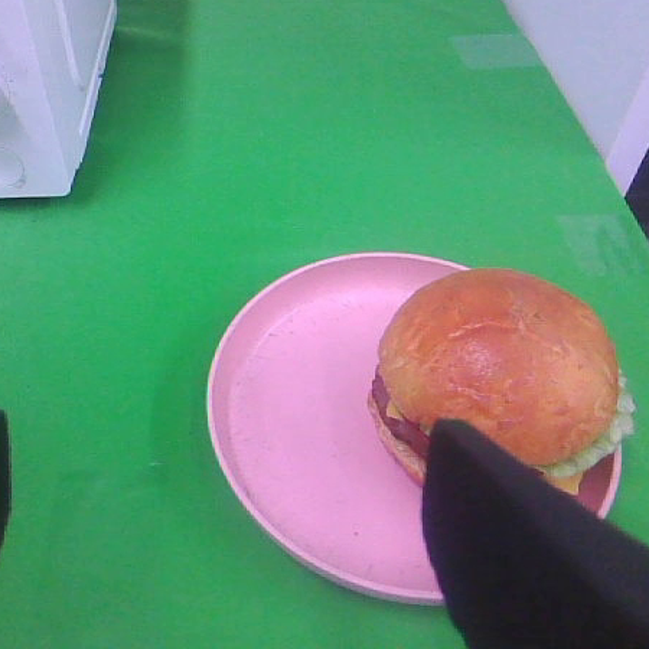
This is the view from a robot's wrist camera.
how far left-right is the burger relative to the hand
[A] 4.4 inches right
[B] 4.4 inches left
A
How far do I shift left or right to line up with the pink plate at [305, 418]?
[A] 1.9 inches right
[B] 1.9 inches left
A
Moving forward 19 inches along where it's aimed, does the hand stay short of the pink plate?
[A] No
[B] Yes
A
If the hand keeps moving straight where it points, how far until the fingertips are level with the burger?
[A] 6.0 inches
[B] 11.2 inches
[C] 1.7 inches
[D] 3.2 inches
A
